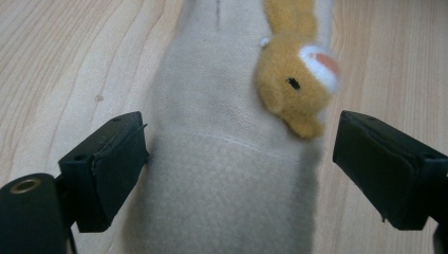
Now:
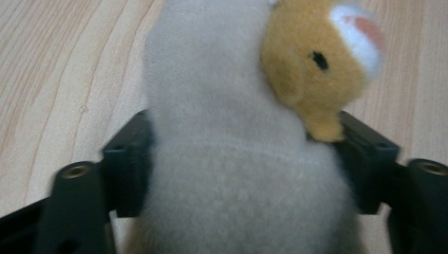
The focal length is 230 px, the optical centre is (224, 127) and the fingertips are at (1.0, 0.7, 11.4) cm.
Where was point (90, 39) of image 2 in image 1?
[106, 39]
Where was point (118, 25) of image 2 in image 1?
[132, 30]
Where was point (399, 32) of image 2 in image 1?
[352, 60]
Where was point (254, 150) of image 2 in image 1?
[239, 143]
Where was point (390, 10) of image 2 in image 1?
[345, 44]
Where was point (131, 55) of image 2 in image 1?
[142, 56]
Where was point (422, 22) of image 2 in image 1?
[367, 55]
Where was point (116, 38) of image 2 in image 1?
[130, 40]
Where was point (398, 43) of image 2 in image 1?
[350, 69]
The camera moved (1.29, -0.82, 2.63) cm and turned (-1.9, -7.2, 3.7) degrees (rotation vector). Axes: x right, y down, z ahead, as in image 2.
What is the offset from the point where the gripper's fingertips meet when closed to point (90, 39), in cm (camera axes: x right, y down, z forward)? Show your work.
Match in image 1: (106, 39)
Lens distortion: small
Corrected for the turn = (106, 39) rotated by (1.9, 7.2, -3.7) degrees = (134, 42)
Disparity in x = 134 - 90 = 44 px
Pixels from centre = 134 - 224 = -90 px
Depth = (focal length · move right - pixels from centre · move ahead) / disparity = (230 · 1.29 - (-90) · 2.63) / 44 = (296.7 - (-236.7)) / 44 = 533.4 / 44 = 12.1 cm
Right of the camera = (x - centre x) · depth / focal length = (90 - 224) · 12.1 / 230 = -7.0 cm
Down from the camera = (y - centre y) · depth / focal length = (39 - 127) · 12.1 / 230 = -4.6 cm
Offset = (right, down, depth) - fingertips = (-7.0, -4.6, 12.1) - (1.0, 0.7, 11.4) = (-8.0, -5.3, 0.7) cm
Between the fingers? no
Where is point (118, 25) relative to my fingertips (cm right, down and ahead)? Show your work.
Match in image 1: (132, 30)
Lens distortion: small
Corrected for the turn = (132, 30) rotated by (1.9, 7.2, -3.7) degrees = (157, 30)
Disparity in x = 157 - 118 = 39 px
Pixels from centre = 157 - 224 = -67 px
Depth = (focal length · move right - pixels from centre · move ahead) / disparity = (230 · 1.29 - (-67) · 2.63) / 39 = (296.7 - (-176.21)) / 39 = 472.91 / 39 = 12.1 cm
Right of the camera = (x - centre x) · depth / focal length = (118 - 224) · 12.1 / 230 = -5.6 cm
Down from the camera = (y - centre y) · depth / focal length = (25 - 127) · 12.1 / 230 = -5.4 cm
Offset = (right, down, depth) - fingertips = (-5.6, -5.4, 12.1) - (1.0, 0.7, 11.4) = (-6.6, -6.1, 0.7) cm
Between the fingers? no
